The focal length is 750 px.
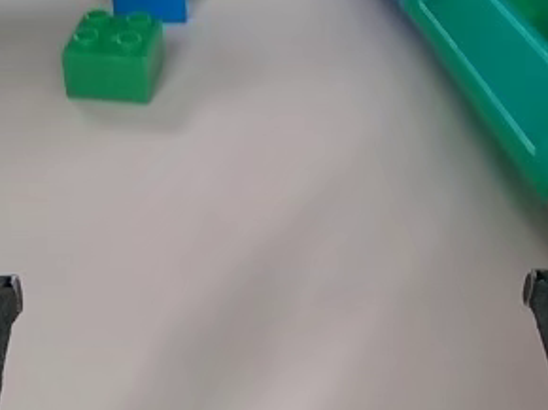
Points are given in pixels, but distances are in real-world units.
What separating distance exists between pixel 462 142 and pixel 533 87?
0.136 feet

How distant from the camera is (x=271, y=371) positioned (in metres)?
0.194

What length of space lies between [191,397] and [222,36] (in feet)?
0.601

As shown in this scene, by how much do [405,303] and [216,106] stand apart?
11.5 centimetres

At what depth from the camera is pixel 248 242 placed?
0.231 meters

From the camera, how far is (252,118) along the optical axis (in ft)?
0.921

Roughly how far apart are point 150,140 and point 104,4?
0.332ft

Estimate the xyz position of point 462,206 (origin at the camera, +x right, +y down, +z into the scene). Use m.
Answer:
(0.060, 0.001, 0.242)

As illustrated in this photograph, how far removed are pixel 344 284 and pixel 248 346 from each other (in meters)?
0.036

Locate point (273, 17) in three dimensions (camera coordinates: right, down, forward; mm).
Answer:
(-1, -84, 338)

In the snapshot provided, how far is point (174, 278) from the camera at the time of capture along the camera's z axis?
21.8 centimetres

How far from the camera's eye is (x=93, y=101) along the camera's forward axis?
285 millimetres

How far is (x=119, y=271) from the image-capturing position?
221 millimetres

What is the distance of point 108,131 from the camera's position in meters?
0.272

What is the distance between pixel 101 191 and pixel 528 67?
14.2cm

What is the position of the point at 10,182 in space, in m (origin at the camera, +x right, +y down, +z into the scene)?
(-0.089, -0.008, 0.248)

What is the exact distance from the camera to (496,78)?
0.244m

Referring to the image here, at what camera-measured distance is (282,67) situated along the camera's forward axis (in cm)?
30.8
